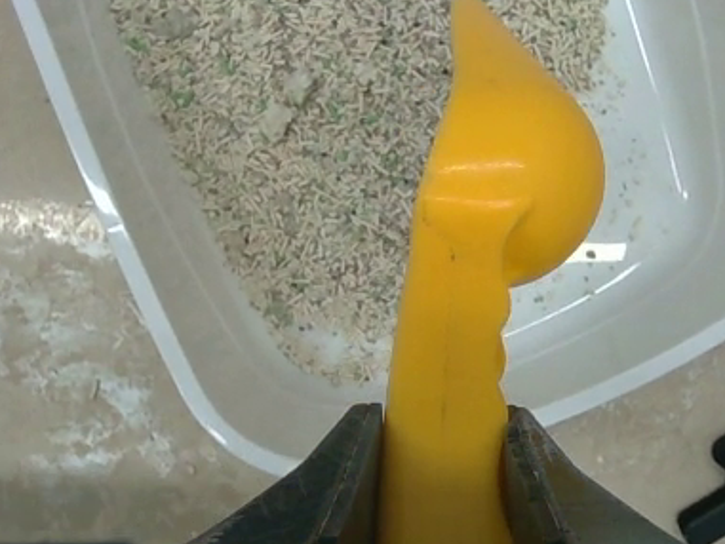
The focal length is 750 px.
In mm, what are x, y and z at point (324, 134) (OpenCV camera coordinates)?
(-17, -63, 357)

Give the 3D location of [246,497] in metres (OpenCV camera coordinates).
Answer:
(-0.056, 0.109, 0.364)

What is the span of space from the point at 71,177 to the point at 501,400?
29.9cm

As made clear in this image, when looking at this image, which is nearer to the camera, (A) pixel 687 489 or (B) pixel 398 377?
(B) pixel 398 377

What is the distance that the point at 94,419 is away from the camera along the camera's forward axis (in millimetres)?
369

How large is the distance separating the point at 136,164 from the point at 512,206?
199 millimetres

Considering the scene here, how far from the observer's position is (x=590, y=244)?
0.36 meters

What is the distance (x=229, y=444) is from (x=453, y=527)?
0.19m

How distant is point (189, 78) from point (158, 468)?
7.27 inches

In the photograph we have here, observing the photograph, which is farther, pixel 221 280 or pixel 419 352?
pixel 221 280

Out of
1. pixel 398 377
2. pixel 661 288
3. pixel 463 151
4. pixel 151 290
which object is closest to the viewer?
pixel 398 377

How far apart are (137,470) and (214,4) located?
22.3cm

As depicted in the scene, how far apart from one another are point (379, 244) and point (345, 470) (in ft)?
0.83

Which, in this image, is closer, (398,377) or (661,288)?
(398,377)

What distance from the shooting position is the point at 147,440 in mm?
367

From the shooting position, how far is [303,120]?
0.36 metres

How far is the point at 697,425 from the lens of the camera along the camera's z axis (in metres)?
0.36

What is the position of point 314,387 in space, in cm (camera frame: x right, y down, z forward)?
(-2.2, 5.5, 35.6)

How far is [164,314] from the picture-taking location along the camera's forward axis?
28.8 cm

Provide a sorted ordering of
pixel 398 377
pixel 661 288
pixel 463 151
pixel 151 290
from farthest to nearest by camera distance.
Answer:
1. pixel 661 288
2. pixel 151 290
3. pixel 463 151
4. pixel 398 377

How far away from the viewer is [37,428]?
370mm

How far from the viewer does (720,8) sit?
31.4cm

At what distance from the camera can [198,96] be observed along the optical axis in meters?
0.36
